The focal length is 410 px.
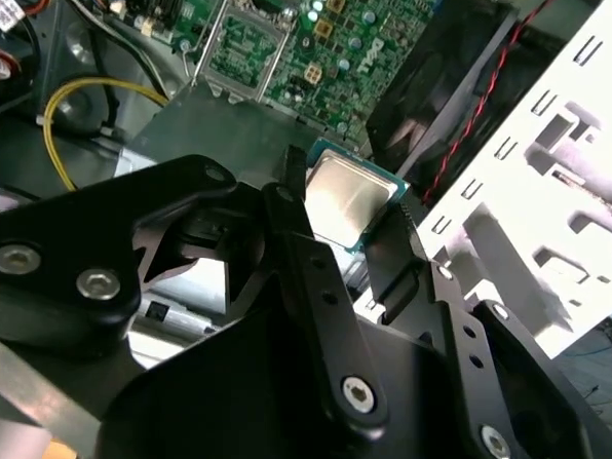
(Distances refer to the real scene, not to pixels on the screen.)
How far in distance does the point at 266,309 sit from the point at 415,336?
0.148ft

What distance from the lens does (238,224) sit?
0.353ft

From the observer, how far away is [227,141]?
0.799 feet

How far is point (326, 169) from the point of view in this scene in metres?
0.138

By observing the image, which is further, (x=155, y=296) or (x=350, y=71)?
(x=350, y=71)

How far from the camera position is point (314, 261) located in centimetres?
9.0

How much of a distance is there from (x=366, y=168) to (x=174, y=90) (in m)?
0.236

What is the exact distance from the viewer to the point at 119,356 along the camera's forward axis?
0.067 m

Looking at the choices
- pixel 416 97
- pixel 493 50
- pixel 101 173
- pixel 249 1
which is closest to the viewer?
pixel 493 50

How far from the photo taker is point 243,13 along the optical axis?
0.273 m

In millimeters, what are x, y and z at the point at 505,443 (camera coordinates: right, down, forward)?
(34, 36, 68)

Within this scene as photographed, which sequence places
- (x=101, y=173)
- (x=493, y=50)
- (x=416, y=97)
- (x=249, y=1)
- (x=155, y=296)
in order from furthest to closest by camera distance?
(x=101, y=173) → (x=249, y=1) → (x=155, y=296) → (x=416, y=97) → (x=493, y=50)

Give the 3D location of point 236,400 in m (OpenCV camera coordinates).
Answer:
(-0.011, 0.026, 0.063)

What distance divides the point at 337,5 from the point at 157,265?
0.789 ft

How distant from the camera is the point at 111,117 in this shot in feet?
1.094

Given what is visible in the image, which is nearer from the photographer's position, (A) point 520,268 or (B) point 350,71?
(B) point 350,71

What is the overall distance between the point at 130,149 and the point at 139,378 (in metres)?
0.153

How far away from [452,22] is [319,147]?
5.41 inches

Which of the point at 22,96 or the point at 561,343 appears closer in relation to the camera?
the point at 561,343

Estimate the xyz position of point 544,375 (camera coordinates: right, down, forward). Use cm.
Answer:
(5.6, 3.5, 9.5)

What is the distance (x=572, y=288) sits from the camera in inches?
17.11

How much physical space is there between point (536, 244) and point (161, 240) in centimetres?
40.1

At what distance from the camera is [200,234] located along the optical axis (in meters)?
0.106
